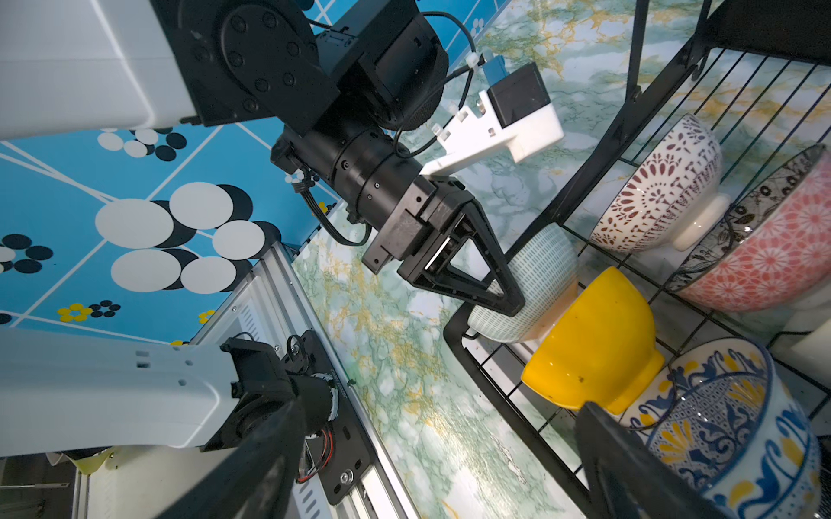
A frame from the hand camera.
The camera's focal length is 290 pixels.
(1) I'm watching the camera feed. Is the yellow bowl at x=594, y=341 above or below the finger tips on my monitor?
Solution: The yellow bowl at x=594, y=341 appears above the finger tips in the photo.
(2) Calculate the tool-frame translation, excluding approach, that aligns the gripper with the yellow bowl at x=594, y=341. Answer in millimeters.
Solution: The alignment correction needed for the yellow bowl at x=594, y=341 in the tool frame is 103 mm to the right and 43 mm down.
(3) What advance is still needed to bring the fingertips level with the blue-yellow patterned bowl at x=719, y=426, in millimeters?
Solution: The blue-yellow patterned bowl at x=719, y=426: 66 mm.
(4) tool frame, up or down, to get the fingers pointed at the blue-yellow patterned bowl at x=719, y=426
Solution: For pointing at the blue-yellow patterned bowl at x=719, y=426, the required vertical shift in the gripper's frame is down.
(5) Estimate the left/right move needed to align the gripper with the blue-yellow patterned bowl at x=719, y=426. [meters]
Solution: Roughly 0.193 m to the right for the blue-yellow patterned bowl at x=719, y=426.
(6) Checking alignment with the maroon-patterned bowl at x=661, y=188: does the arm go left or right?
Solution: Pretty sure it's right.
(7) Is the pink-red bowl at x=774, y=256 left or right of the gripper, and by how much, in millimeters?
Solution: 193 mm to the right to line up with the pink-red bowl at x=774, y=256.
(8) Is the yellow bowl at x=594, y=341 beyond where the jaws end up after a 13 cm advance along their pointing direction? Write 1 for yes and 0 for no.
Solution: 0
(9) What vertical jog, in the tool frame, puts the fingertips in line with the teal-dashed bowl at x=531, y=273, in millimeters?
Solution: The up/down offset of the teal-dashed bowl at x=531, y=273 from the tool axis, in the end effector's frame, is 23 mm down.
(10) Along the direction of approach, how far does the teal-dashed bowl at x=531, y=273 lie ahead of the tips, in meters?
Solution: 0.128 m forward.
